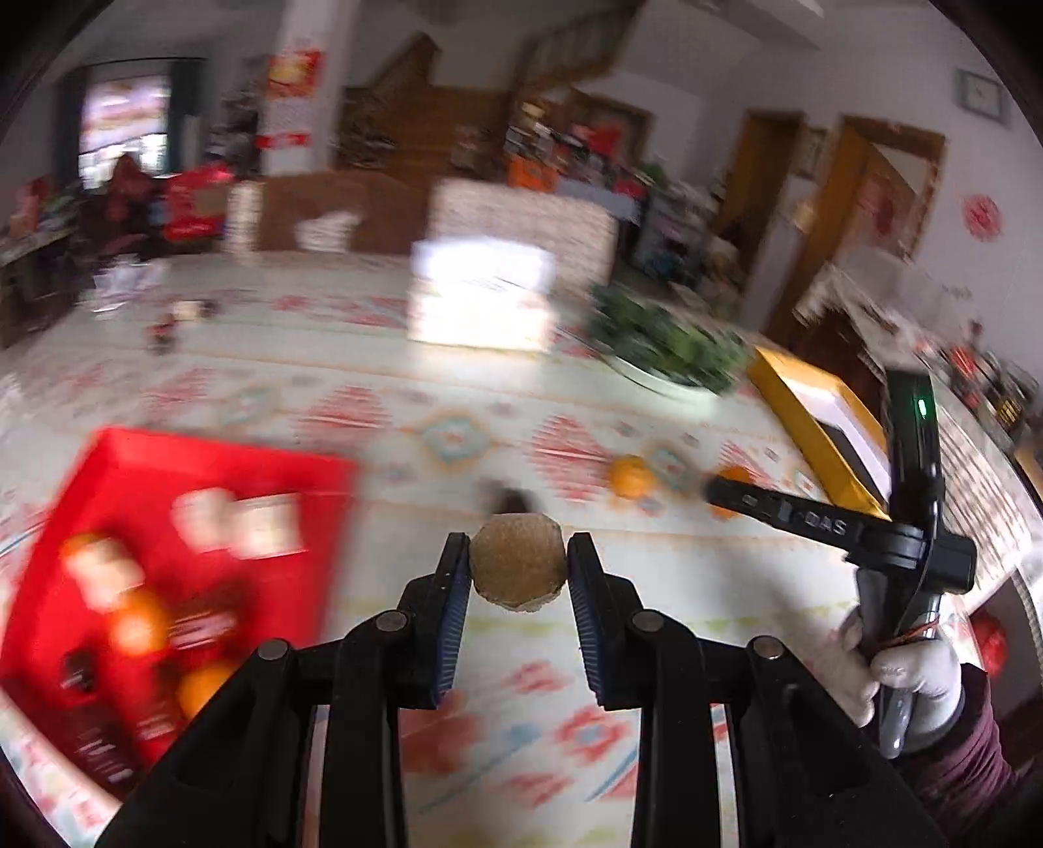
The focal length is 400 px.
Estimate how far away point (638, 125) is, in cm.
340.3
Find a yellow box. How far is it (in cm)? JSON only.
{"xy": [769, 369], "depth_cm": 47.2}
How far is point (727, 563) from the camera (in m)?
0.261
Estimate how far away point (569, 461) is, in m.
0.311
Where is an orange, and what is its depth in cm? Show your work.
Position in the image: (631, 481)
Endpoints: (607, 477), (654, 477)
Apparent size = 654 - 607 = 47 px
True size ≈ 3.4 cm
Distance = focal length · true size / apparent size = 400 · 3.4 / 47 = 28.9 cm
